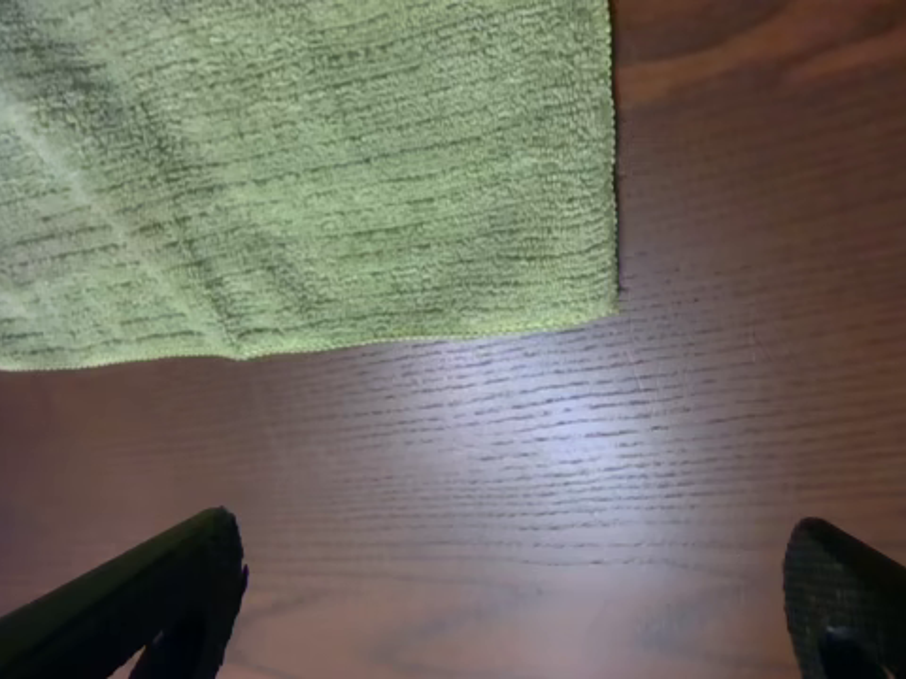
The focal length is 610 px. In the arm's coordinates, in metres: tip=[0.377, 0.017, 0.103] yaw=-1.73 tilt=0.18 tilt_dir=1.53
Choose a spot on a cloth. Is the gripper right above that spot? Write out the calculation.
Cloth: pixel (231, 178)
Going straight down, the gripper lands at: (571, 296)
Offset right in the picture ~ -0.116 m
Offset up in the picture ~ 0.032 m
Picture right, in the arm's axes = (cos(yaw), sin(yaw)) = (cos(-1.73), sin(-1.73)) = (-0.159, -0.987)
Picture up, in the arm's axes = (-sin(yaw), cos(yaw)) = (0.987, -0.159)
Move = offset right * picture right + offset up * picture up = -0.116 * (-0.159, -0.987) + 0.032 * (0.987, -0.159) = (0.050, 0.109) m
New position = tip + move = (0.377, 0.017) + (0.050, 0.109) = (0.427, 0.126) m
Length of the move = sqrt(0.050**2 + 0.109**2) = 0.120 m
Lined up (within 0.02 m)? 0.120 >= 0.02, so no
